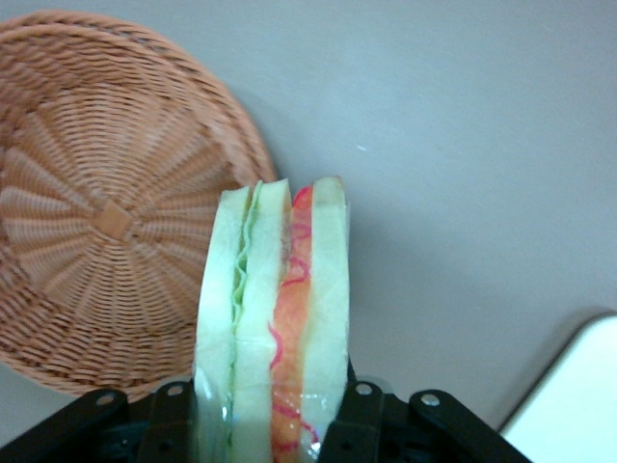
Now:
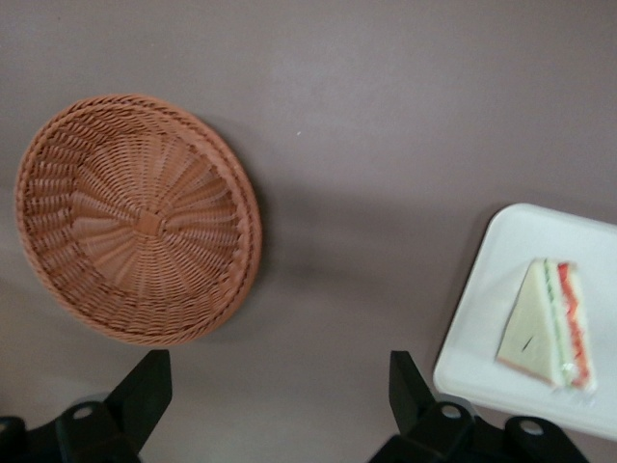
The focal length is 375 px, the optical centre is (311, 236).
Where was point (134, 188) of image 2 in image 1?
[104, 166]
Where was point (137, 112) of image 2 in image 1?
[135, 54]
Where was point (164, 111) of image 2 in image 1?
[178, 64]
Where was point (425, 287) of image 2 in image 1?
[470, 390]
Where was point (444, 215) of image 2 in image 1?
[524, 305]
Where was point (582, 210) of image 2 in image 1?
out of view
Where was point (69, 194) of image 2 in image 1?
[5, 149]
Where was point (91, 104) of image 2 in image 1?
[62, 22]
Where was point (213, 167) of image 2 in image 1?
[228, 165]
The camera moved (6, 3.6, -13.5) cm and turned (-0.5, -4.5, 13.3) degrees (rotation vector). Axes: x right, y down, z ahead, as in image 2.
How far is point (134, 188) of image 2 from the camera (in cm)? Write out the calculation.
In image 1: (104, 166)
Lens distortion: small
Corrected for the turn = (104, 166) rotated by (0.5, 4.5, -13.3) degrees = (130, 210)
Parallax in y = 210 − 188 = 22 px
Pixels from centre = 210 − 236 = -26 px
Depth = (focal length × move down − pixels from centre × move ahead) / parallax = (375 × 3.6 − (-26) × (-13.5)) / 22 = (1350 − 351) / 22 = 999 / 22 = 45.4 cm
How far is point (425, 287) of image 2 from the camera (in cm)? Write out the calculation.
In image 1: (470, 390)
Lens distortion: small
Corrected for the turn = (470, 390) rotated by (0.5, 4.5, -13.3) degrees = (538, 347)
Parallax in x = 538 − 425 = 113 px
Pixels from centre = 538 − 311 = 227 px
Depth = (focal length × move right − pixels from centre × move ahead) / parallax = (375 × 6 − 227 × (-13.5)) / 113 = (2250 − (-3064.5)) / 113 = 5314.5 / 113 = 47.0 cm
